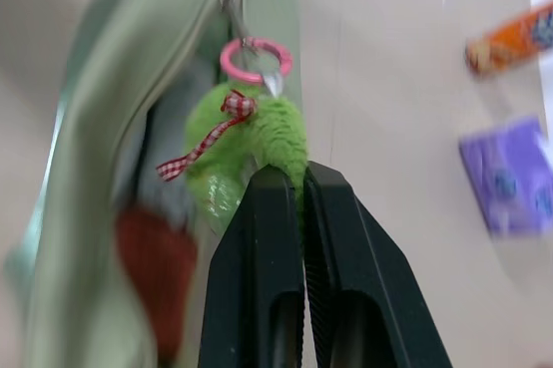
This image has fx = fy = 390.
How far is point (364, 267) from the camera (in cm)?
6.3
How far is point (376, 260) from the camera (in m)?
0.07
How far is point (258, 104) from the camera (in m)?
0.10
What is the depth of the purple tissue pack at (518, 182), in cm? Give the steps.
Actual span: about 12.2 cm
Opposite edges: (498, 128), (537, 234)
Span in the image = sqrt((537 - 498)^2 + (234 - 128)^2) = 113 px
Distance = focal length * actual span / span in the image = 390 * 12.2 / 113 = 42.1 cm
